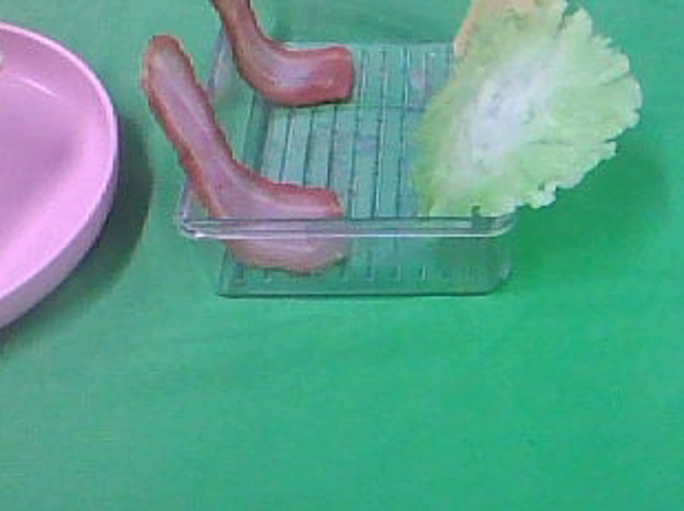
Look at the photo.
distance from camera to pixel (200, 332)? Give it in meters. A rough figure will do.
0.46 m
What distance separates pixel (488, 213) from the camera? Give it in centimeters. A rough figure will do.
42 cm
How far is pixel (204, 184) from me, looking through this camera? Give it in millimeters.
454 mm
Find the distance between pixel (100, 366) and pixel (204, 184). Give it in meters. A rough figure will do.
0.08 m
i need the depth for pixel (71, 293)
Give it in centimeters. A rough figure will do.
48 cm
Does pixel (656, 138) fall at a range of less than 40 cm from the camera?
no
